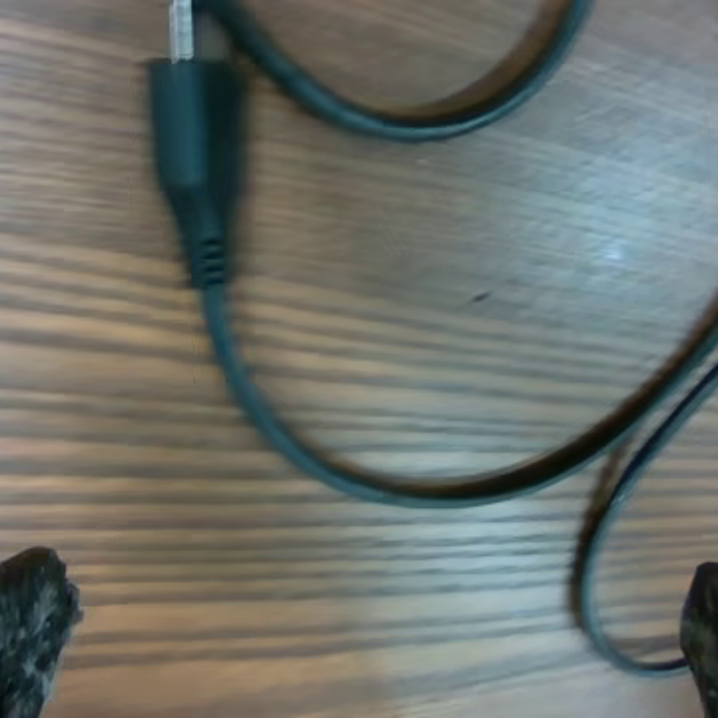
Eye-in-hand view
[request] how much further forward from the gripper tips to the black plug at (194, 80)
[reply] 0.048 meters in the pointing direction.
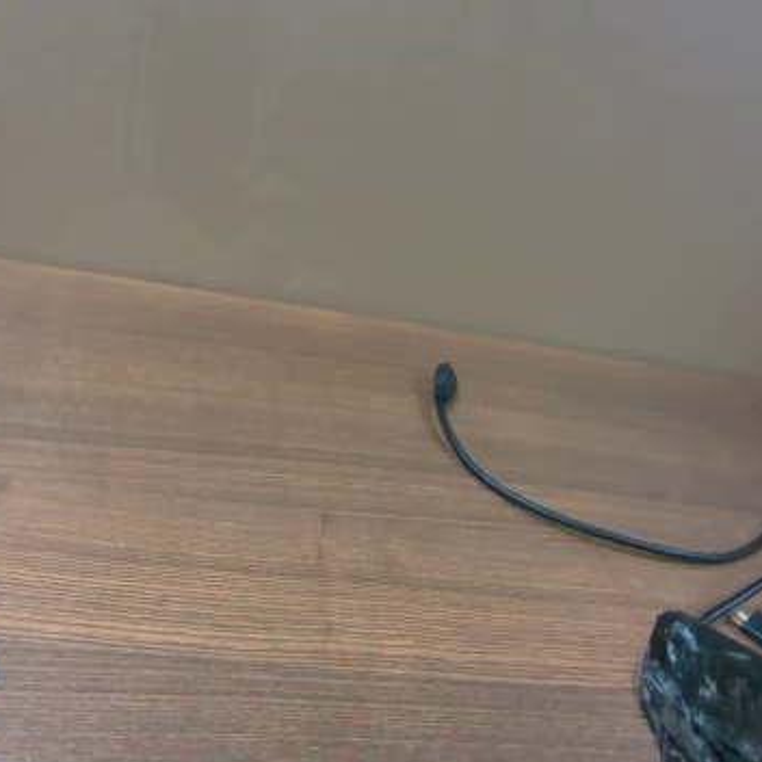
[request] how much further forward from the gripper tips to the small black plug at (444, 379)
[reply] 0.411 meters in the pointing direction.
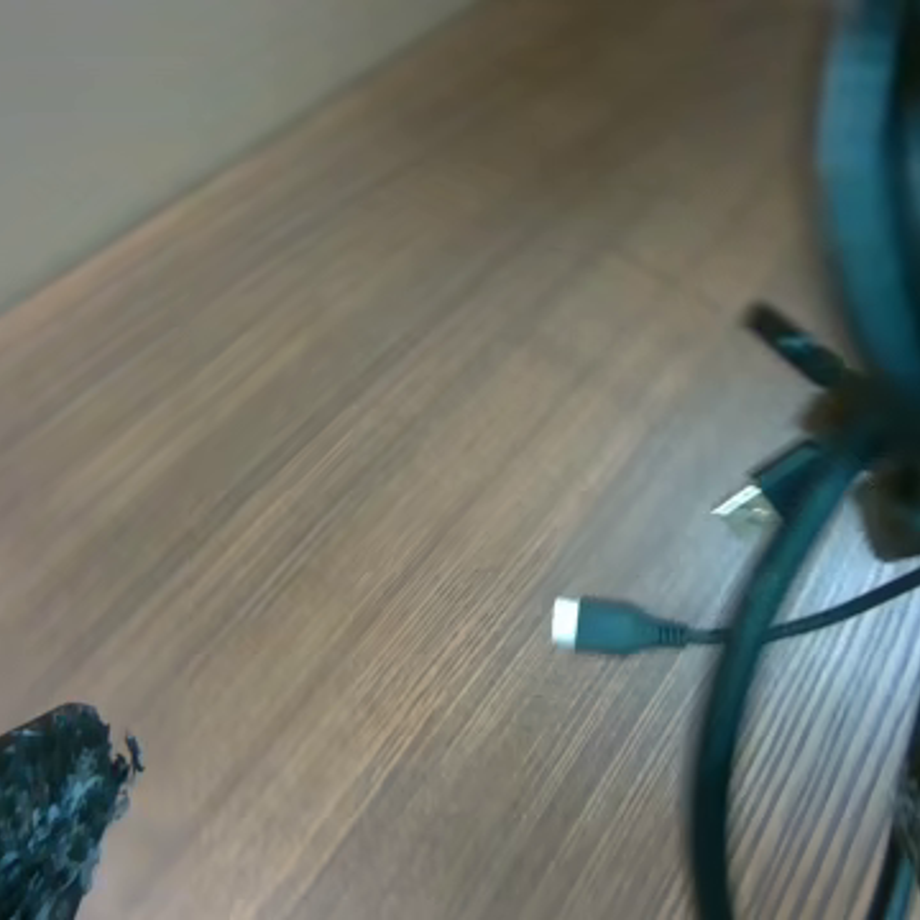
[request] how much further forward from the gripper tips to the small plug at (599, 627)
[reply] 0.264 meters in the pointing direction.
